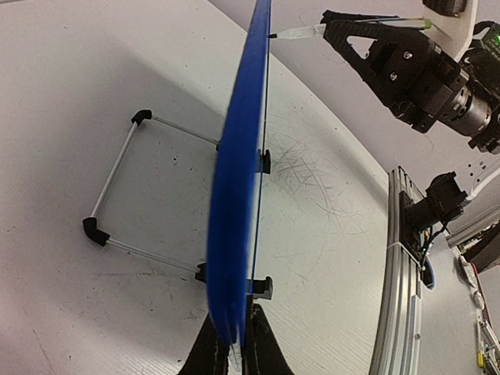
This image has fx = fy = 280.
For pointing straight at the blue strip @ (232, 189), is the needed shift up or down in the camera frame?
up
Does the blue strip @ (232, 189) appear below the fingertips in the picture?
no
